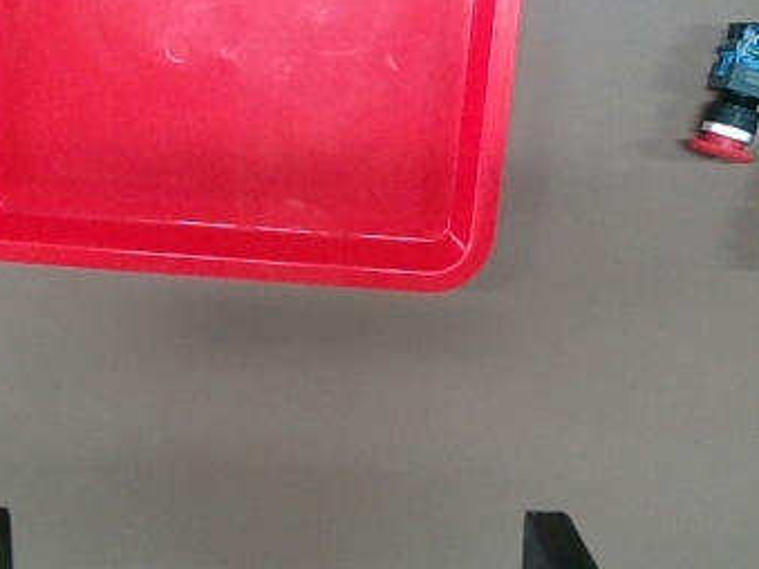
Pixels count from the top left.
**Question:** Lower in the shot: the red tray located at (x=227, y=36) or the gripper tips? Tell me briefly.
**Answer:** The gripper tips are lower in the shot.

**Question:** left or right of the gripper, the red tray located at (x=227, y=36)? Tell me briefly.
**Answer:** The red tray? left.

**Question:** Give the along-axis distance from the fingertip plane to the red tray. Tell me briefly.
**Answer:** Approximately 0.37 meters.

